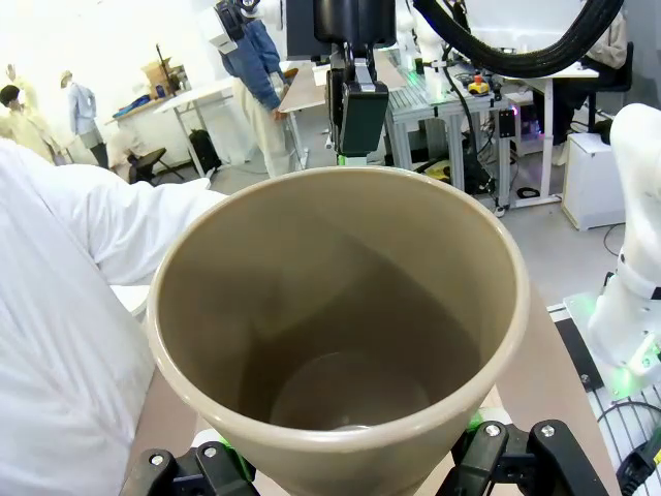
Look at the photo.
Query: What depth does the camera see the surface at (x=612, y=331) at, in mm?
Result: 487mm.
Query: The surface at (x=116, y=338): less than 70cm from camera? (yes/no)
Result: Yes.
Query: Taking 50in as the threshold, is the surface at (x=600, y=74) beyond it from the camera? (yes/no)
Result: Yes.
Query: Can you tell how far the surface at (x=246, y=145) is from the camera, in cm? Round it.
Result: 345cm.
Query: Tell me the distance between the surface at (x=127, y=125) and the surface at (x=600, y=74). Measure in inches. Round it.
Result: 162in.
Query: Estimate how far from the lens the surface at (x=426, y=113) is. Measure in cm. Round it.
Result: 168cm.
